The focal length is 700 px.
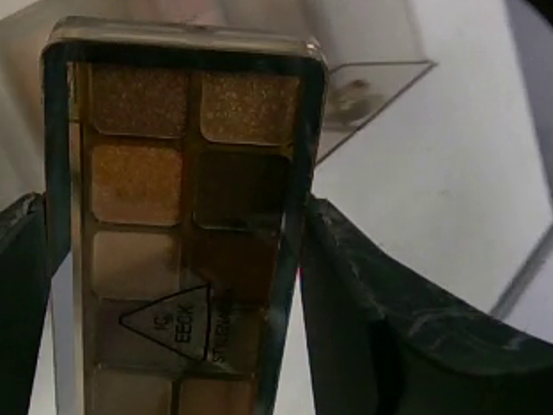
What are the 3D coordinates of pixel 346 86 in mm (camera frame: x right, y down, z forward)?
(40, -70, 404)

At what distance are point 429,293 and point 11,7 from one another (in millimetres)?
244

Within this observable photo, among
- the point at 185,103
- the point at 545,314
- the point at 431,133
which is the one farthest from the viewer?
the point at 545,314

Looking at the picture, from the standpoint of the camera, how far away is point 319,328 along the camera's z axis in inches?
4.86

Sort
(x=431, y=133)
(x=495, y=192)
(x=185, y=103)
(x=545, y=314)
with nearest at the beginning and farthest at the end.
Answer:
(x=185, y=103), (x=431, y=133), (x=495, y=192), (x=545, y=314)

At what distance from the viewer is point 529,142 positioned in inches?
24.90

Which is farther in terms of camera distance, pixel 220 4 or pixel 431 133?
pixel 431 133

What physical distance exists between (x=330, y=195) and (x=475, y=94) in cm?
18.6

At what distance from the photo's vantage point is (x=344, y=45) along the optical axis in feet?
1.428

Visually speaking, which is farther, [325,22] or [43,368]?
[325,22]

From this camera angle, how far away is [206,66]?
123 mm

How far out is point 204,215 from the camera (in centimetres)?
13.9

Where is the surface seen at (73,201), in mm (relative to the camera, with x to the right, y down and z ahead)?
(-40, -1, 135)

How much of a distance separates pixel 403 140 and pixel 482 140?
11.2 cm

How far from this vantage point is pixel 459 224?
56.1 centimetres

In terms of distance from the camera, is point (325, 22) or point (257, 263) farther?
point (325, 22)

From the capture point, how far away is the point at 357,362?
95 millimetres

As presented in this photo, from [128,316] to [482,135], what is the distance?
1.560 ft

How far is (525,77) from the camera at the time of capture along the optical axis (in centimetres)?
66.7

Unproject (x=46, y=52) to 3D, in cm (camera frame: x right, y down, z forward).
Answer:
(-4.1, -2.8, 12.0)

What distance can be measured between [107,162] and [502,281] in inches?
21.38

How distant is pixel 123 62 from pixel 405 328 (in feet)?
0.228

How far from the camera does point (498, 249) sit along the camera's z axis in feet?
2.004
